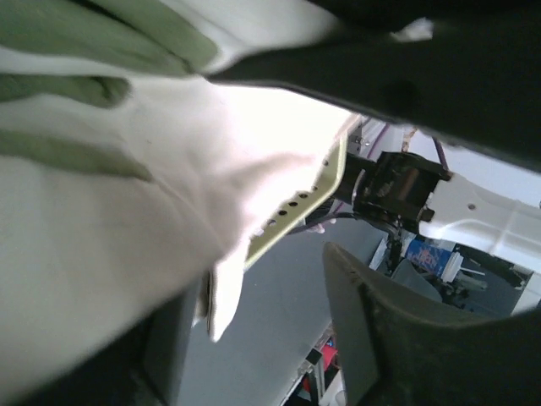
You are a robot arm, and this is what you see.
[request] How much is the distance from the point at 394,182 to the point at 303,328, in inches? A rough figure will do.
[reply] Approximately 15 in
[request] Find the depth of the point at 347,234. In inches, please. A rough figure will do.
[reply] Approximately 25 in
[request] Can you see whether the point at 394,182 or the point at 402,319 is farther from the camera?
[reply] The point at 394,182
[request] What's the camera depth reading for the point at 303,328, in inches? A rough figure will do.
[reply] Approximately 25 in
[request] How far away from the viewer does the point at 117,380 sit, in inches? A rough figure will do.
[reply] Approximately 3 in
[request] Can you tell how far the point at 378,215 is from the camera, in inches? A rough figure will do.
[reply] Approximately 14 in
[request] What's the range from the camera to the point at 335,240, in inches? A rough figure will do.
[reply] Approximately 23 in
